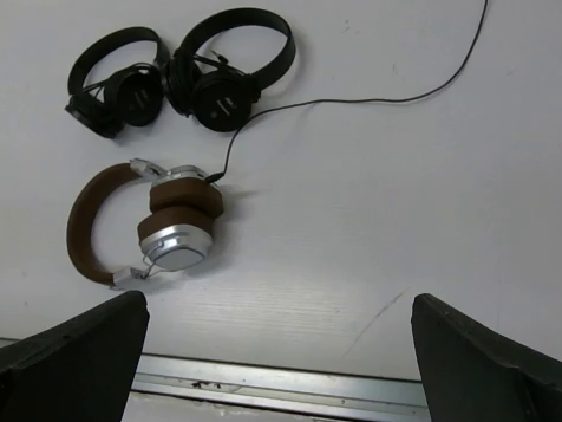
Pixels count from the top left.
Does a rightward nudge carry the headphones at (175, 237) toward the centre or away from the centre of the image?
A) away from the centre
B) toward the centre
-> B
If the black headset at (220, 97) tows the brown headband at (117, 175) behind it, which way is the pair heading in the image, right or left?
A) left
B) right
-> B
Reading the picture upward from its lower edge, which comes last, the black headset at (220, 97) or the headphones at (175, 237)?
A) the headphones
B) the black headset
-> B
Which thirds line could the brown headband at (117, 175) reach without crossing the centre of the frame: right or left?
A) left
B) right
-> A
